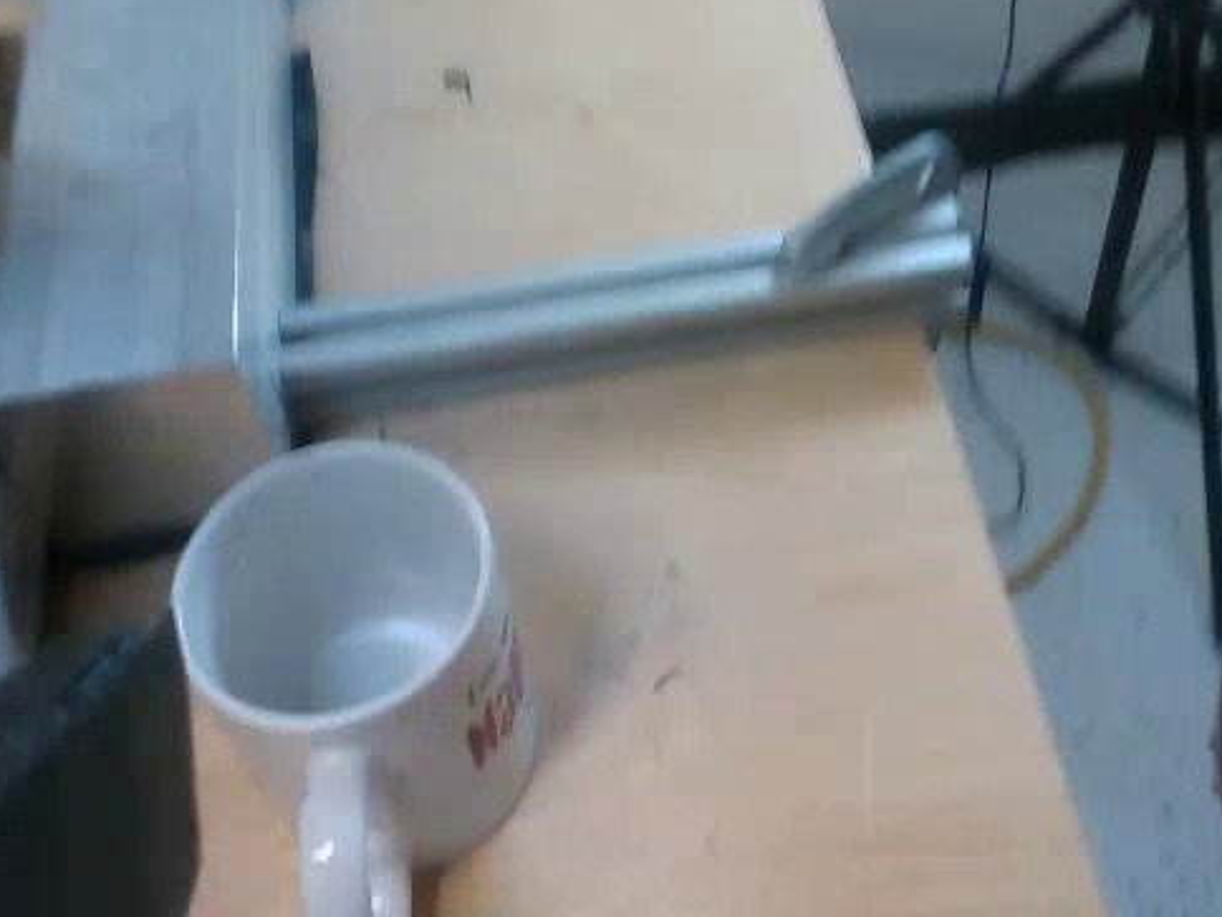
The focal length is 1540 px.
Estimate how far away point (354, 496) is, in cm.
41.9
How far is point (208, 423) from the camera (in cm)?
47.1
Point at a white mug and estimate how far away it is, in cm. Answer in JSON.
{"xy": [344, 627], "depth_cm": 44.7}
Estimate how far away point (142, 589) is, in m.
0.497
